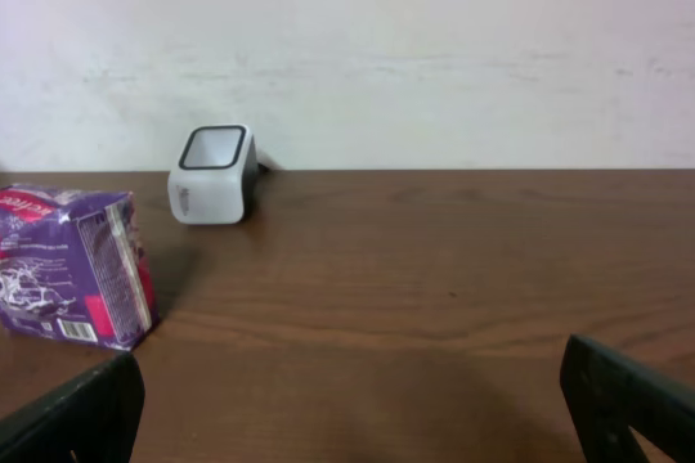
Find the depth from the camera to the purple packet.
280 mm.
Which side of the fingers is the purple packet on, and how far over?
196 mm left.
